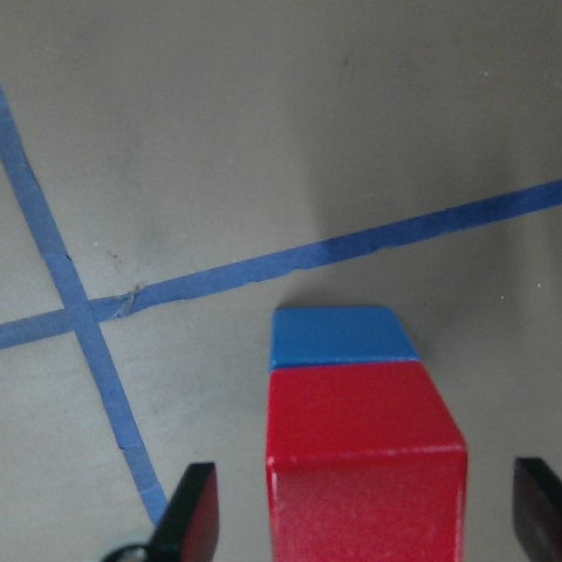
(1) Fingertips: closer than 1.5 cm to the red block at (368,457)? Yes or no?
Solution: No.
